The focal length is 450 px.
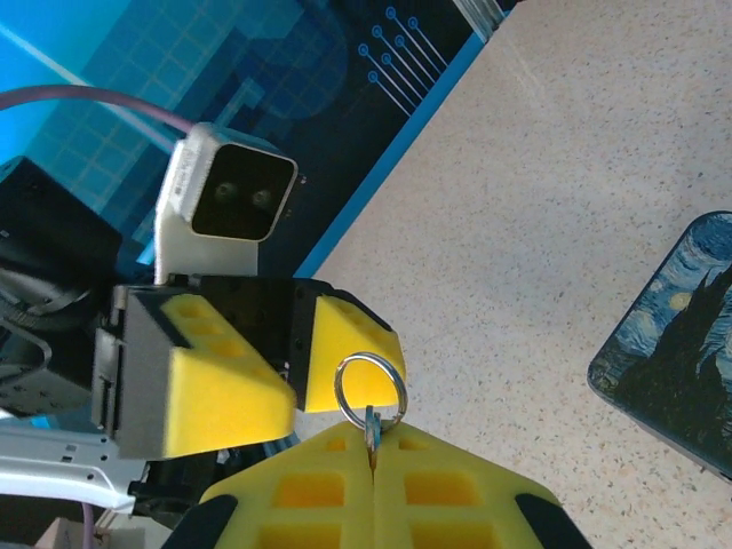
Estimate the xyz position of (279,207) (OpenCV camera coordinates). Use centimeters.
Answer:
(-4.1, -3.3, 20.7)

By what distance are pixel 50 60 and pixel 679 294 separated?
2.329ft

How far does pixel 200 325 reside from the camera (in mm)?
151

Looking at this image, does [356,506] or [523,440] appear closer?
[356,506]

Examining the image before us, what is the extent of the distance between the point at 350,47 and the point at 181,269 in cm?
62.8

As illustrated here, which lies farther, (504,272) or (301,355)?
(504,272)

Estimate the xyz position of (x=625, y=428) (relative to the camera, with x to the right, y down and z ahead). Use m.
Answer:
(0.175, 0.102, 0.302)

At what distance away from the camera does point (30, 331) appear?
229 mm

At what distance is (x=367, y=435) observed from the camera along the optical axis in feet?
0.27

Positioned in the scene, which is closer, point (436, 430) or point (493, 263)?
point (436, 430)

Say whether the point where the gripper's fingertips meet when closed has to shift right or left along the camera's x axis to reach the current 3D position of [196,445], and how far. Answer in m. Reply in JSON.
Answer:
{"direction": "left", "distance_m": 0.052}

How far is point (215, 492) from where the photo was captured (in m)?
0.07

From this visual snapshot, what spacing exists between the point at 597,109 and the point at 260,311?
439 mm

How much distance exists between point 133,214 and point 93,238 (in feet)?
1.59

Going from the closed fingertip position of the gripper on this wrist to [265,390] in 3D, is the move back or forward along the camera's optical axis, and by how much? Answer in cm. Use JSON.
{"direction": "forward", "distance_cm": 4.0}

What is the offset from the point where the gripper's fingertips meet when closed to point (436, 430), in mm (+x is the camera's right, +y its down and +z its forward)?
(61, 104, 315)

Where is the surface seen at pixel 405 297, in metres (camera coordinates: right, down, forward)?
(0.045, 0.022, 0.534)

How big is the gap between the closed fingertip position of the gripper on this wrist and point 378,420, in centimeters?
0.8

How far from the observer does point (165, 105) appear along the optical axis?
0.63 metres

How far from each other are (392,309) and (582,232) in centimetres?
22.7

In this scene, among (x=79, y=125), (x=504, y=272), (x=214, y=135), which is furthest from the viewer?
(x=79, y=125)

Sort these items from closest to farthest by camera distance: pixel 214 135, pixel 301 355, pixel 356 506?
pixel 356 506 → pixel 214 135 → pixel 301 355

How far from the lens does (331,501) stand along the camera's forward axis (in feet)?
0.23

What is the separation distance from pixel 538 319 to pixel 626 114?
231 millimetres

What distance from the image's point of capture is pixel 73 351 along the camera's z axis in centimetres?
24.8

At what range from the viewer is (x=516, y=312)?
1.352 feet

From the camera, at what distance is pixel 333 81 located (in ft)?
2.35
